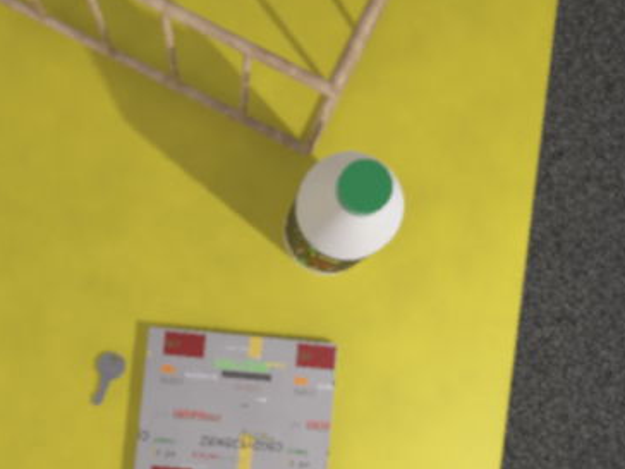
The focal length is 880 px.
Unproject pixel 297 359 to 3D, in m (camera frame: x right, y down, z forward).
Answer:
(-0.011, 0.091, 0.634)

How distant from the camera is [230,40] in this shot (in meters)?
0.506

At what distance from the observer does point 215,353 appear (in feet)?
2.061

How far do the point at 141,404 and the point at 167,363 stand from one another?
0.113 feet

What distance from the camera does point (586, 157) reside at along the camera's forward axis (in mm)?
1344

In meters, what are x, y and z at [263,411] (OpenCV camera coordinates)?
(-0.035, 0.128, 0.626)

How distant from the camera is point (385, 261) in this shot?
2.168 feet

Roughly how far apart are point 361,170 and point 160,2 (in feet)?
0.494

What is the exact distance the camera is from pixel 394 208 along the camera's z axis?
51.8 cm

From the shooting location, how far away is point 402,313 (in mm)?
657

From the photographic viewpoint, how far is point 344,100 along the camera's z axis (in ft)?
2.213

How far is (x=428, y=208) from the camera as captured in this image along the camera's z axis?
67.0 cm

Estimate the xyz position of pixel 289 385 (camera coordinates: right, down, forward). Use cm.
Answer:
(-1.7, 11.0, 63.0)

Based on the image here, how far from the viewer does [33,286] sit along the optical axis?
2.077 feet
